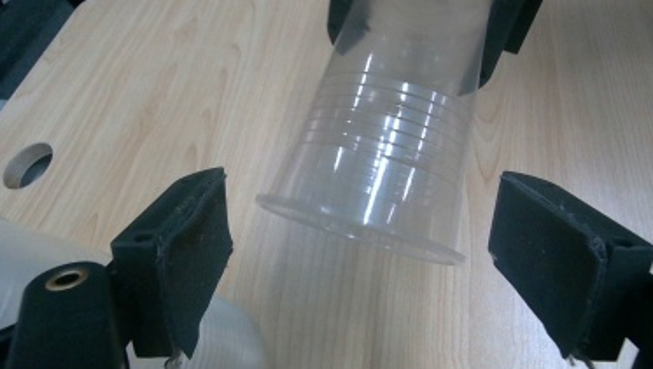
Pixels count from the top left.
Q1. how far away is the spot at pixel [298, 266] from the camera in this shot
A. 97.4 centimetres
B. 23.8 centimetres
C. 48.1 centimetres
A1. B

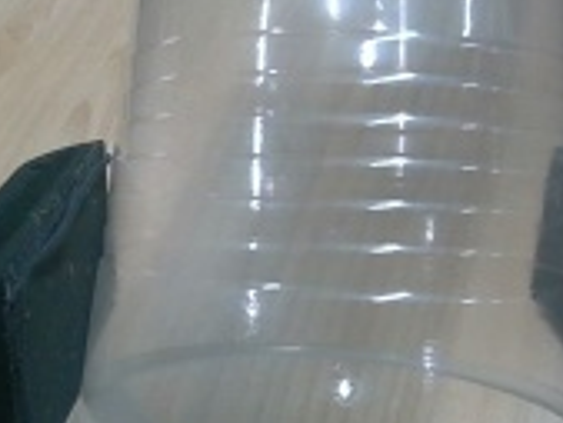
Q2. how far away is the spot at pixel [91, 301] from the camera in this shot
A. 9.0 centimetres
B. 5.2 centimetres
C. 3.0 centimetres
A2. A

